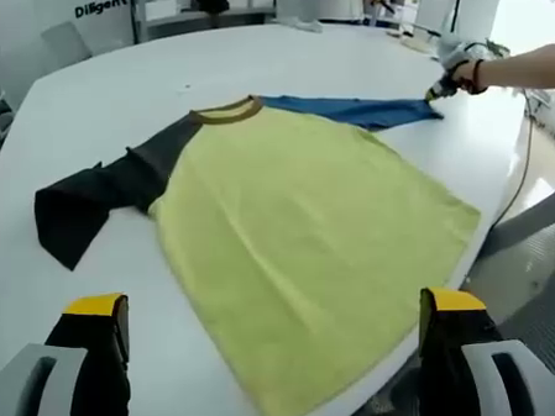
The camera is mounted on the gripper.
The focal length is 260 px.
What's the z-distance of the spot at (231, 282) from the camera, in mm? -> 237 millimeters.
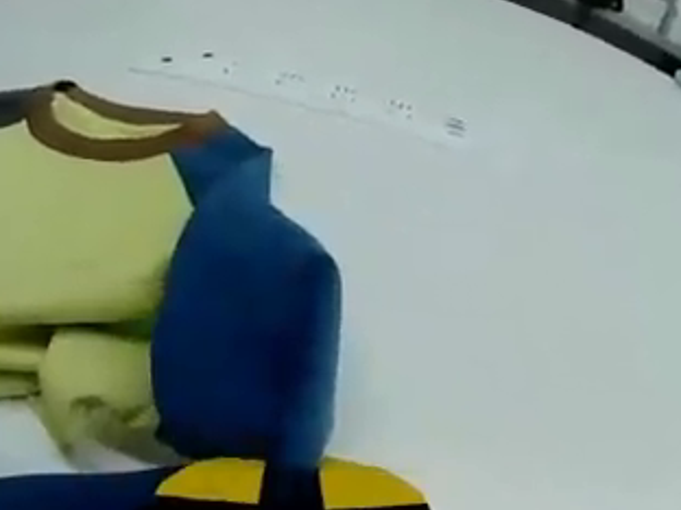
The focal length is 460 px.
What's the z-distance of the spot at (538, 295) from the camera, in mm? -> 223 millimeters.
